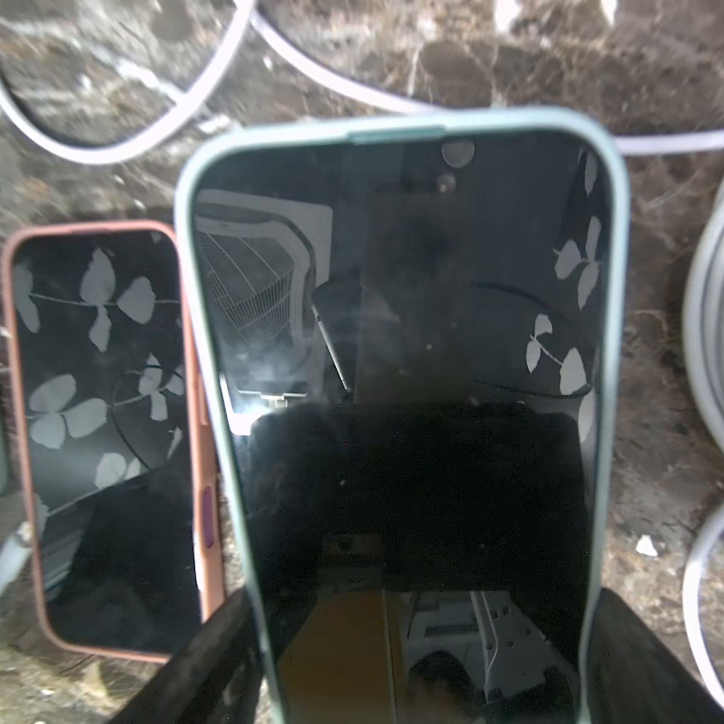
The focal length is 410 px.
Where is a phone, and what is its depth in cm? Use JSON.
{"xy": [116, 446], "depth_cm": 15.1}
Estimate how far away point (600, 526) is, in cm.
7.1
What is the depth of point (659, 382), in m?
0.131
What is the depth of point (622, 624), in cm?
7.7
